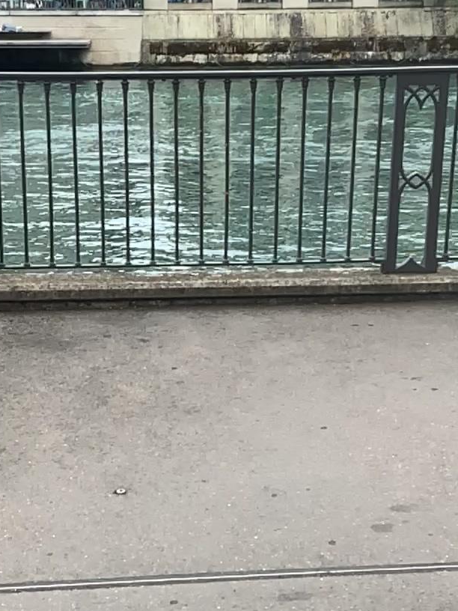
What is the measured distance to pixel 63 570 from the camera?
318cm

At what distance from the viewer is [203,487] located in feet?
12.2

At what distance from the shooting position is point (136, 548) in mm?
3319

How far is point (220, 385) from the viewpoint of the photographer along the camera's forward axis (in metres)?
4.65

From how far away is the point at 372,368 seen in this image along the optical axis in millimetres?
4829

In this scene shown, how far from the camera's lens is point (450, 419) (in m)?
4.29
